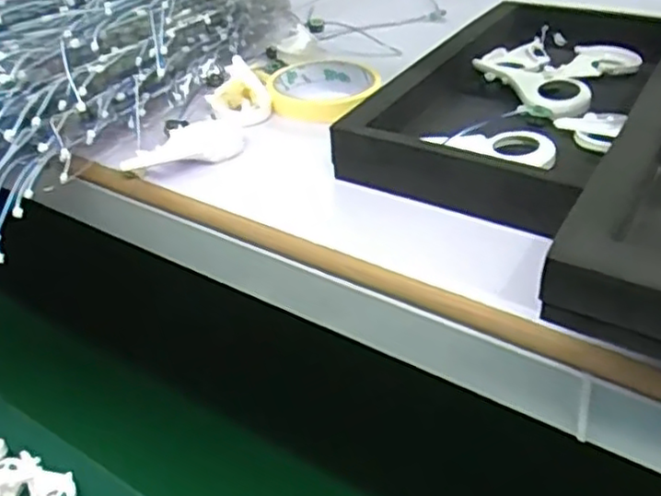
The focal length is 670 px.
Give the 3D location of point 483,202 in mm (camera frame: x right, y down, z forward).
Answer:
(87, -26, 383)

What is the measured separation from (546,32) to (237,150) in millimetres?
306

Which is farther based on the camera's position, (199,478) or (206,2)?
(199,478)

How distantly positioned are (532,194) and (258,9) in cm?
38.0

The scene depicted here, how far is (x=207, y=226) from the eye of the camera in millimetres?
417

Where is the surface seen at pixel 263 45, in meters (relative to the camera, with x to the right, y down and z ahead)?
(-0.065, -0.196, 0.650)

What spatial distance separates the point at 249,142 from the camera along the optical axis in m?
0.48

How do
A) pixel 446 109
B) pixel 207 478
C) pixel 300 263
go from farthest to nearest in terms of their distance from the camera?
pixel 207 478, pixel 446 109, pixel 300 263

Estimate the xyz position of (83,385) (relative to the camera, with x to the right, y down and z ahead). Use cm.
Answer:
(-34.8, 19.4, 94.3)

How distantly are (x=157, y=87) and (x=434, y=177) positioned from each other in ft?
0.79

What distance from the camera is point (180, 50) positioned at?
21.09 inches

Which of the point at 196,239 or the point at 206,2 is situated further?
the point at 206,2

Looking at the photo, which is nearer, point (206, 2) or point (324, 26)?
point (206, 2)

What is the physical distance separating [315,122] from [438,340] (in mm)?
221

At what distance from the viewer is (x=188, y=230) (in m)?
0.43

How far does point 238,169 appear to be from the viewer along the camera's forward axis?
46.5 centimetres

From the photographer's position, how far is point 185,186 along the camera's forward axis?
45.4 centimetres

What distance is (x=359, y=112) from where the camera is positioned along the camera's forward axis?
1.418ft

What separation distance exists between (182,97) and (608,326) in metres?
0.39

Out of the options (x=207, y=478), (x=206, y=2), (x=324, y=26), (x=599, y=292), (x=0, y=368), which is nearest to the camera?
(x=599, y=292)

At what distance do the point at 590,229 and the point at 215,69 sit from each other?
39.0cm

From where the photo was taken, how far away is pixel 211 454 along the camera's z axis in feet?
2.90

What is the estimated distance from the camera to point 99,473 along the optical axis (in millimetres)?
783
